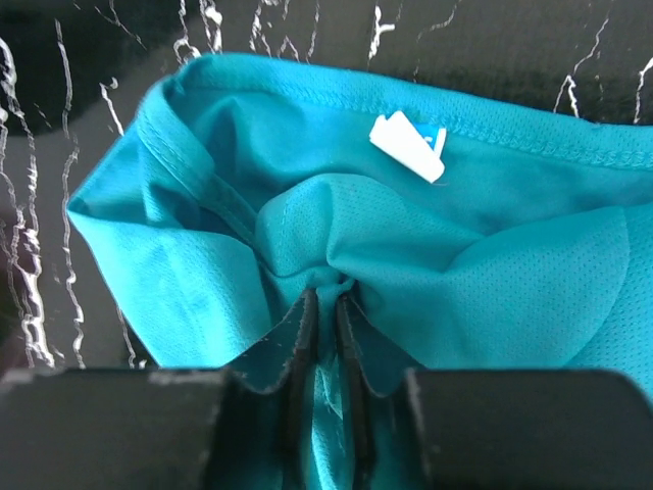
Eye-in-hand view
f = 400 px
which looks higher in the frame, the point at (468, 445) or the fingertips the fingertips
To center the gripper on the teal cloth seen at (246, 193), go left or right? left
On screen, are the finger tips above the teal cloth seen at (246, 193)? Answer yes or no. no
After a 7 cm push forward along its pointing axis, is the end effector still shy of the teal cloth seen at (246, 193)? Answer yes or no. no
